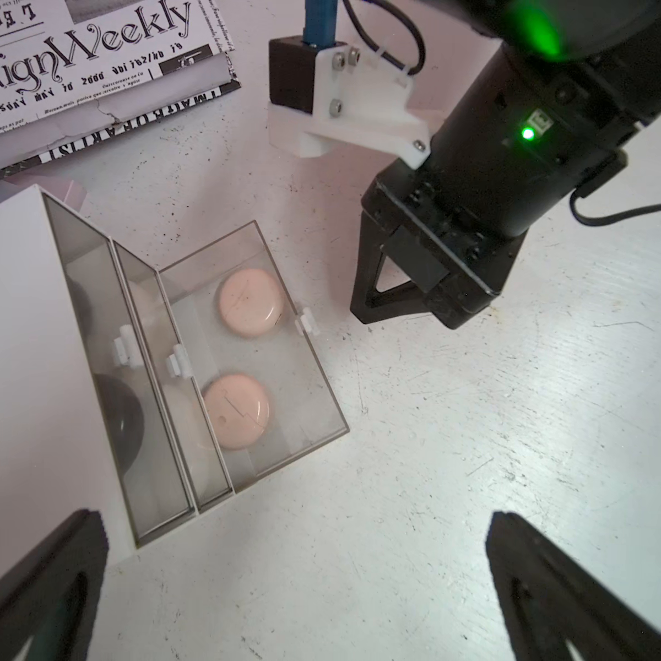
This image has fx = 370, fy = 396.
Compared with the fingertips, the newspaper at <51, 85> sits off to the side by 0.205m to the left.
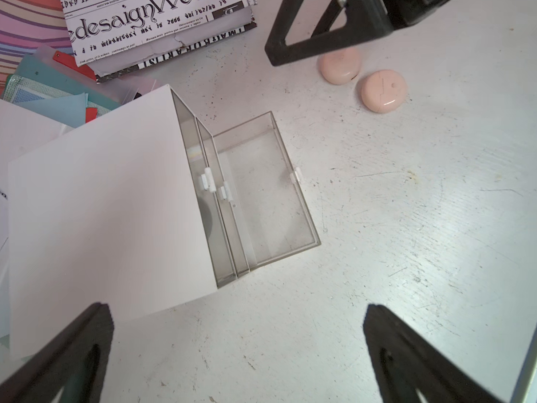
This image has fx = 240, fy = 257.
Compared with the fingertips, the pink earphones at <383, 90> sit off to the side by 0.158m to the right.
